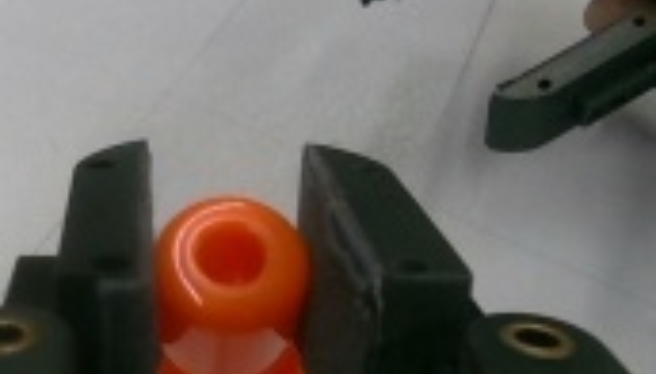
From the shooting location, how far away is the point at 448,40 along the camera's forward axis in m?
0.367

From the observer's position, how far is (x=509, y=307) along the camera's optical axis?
268 mm

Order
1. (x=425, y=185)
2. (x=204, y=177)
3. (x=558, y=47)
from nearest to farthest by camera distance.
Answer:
1. (x=204, y=177)
2. (x=425, y=185)
3. (x=558, y=47)

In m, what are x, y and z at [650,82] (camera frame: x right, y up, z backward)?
(0.074, 0.024, -0.219)

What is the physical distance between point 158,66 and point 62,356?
24.7 cm

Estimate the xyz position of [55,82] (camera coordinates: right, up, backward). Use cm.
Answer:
(-9.6, 3.7, -28.6)

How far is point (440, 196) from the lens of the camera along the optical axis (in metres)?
0.296

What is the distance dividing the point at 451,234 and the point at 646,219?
78 mm

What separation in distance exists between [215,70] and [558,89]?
0.143 m

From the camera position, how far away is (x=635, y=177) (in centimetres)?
33.3

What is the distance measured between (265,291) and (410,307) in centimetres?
2.3

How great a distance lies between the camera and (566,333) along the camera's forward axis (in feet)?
0.268

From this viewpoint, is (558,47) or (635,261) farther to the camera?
(558,47)

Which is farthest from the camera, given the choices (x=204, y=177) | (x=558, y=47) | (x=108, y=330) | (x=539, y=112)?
(x=558, y=47)

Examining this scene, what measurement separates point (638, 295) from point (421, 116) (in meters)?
0.098

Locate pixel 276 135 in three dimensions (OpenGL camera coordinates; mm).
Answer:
(-19, 18, -296)

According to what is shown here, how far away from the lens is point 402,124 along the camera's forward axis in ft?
1.047

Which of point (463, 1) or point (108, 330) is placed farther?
point (463, 1)

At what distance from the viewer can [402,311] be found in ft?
0.274

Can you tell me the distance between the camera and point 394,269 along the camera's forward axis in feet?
0.277

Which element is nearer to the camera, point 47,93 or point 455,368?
point 455,368

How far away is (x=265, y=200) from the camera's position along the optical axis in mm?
272

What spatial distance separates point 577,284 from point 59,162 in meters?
0.171
